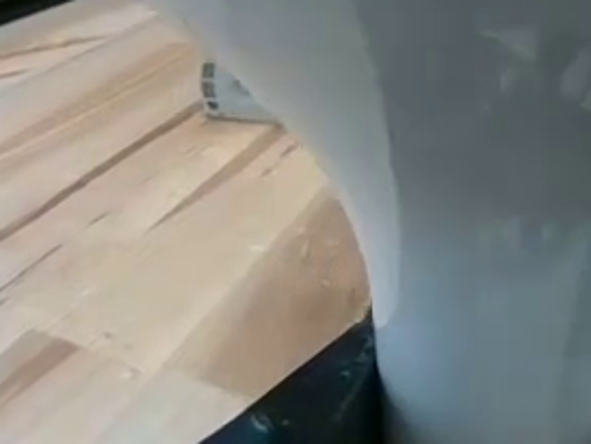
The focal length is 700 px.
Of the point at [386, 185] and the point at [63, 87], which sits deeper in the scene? The point at [63, 87]
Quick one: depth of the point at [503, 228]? 0.063 meters
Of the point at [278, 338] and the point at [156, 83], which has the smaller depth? The point at [278, 338]
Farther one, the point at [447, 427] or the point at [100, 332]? The point at [100, 332]
